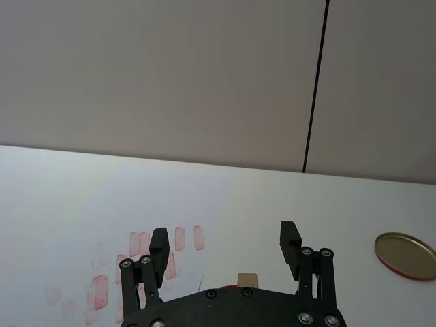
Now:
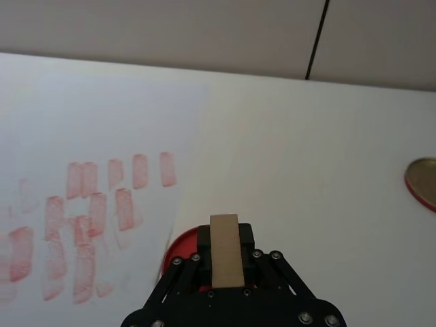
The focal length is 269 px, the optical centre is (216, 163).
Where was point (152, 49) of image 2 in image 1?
[189, 151]
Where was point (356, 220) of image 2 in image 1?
[336, 278]
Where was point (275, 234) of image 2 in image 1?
[275, 286]
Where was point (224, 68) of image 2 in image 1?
[241, 164]
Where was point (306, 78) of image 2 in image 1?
[303, 171]
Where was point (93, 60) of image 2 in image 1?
[147, 157]
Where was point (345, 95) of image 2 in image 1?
[331, 185]
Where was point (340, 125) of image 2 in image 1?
[326, 207]
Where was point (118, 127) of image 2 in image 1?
[164, 206]
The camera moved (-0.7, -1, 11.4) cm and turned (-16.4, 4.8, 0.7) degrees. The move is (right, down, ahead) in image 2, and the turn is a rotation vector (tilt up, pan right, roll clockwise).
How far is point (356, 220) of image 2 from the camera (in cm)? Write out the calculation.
Match in image 1: (336, 278)
Lens distortion: small
Without the rotation = (336, 278) rotated by (16.4, -4.8, -0.7) degrees = (303, 192)
Disparity in x = 303 - 356 = -53 px
Pixels from centre = 303 - 216 = 87 px
Depth = (focal length * move right - pixels from centre * move ahead) / disparity = (269 * (-0.7) - 87 * 11.4) / (-53) = (-188.3 - 991.8) / (-53) = -1180.1 / (-53) = 22.3 cm
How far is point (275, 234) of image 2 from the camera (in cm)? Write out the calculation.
Match in image 1: (275, 286)
Lens distortion: small
Without the rotation = (275, 286) rotated by (16.4, -4.8, -0.7) degrees = (249, 200)
Disparity in y = 200 - 234 = -34 px
Pixels from centre = 200 - 163 = 37 px
Depth = (focal length * move down - pixels from centre * move ahead) / disparity = (269 * (-1) - 37 * 11.4) / (-34) = (-269 - 421.8) / (-34) = -690.8 / (-34) = 20.3 cm
